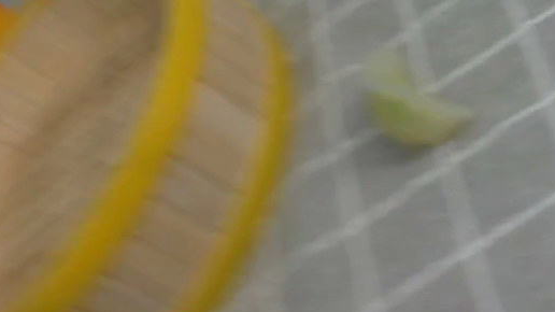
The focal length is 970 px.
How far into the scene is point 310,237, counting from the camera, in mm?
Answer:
approx. 393 mm
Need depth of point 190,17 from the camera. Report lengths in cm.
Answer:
approx. 41.9 cm
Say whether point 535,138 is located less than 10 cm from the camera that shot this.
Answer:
no
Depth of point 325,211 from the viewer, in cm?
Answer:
approx. 39.3 cm
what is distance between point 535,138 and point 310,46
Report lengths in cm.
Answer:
approx. 15.9 cm
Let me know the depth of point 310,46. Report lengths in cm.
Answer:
approx. 45.9 cm
